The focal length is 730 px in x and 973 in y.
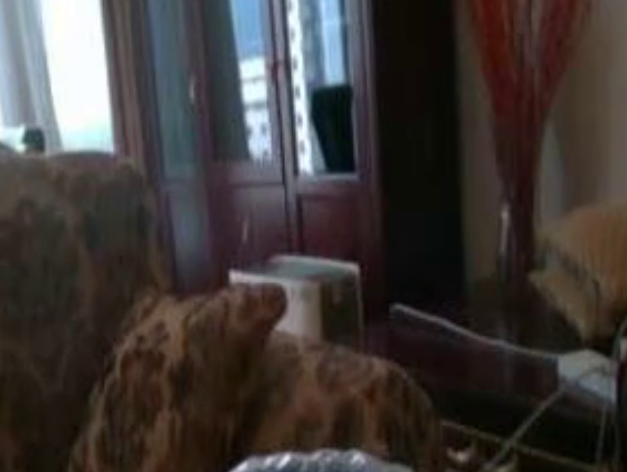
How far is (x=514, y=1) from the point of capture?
2.255 metres

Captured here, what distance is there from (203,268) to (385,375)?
7.204 feet

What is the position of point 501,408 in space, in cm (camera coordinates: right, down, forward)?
(40.6, 28.2, 156.2)

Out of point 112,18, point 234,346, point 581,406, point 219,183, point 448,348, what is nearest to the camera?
point 234,346

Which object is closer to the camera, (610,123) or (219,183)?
(610,123)

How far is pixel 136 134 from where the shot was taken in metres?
3.606

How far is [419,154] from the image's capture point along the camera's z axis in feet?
8.291

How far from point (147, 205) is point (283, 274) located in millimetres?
853

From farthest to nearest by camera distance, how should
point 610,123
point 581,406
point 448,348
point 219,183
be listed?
point 219,183 → point 610,123 → point 448,348 → point 581,406

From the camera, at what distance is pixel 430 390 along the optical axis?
1721 millimetres

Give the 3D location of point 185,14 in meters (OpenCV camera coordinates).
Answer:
(-0.555, -0.710, 3.184)

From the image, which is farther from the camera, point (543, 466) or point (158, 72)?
point (158, 72)

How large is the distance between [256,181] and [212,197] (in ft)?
1.115

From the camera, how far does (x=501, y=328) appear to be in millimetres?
1901

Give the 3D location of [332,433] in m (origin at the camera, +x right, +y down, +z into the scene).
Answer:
(0.028, 0.229, 1.104)

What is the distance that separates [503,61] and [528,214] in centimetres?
35.7

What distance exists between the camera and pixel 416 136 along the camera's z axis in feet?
8.254

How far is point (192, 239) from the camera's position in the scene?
131.17 inches

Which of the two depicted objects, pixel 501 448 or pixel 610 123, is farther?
pixel 610 123

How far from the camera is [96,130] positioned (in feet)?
12.608

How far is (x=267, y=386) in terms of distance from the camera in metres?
1.214

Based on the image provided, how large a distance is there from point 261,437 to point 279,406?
2.03 inches

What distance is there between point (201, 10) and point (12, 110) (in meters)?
1.156
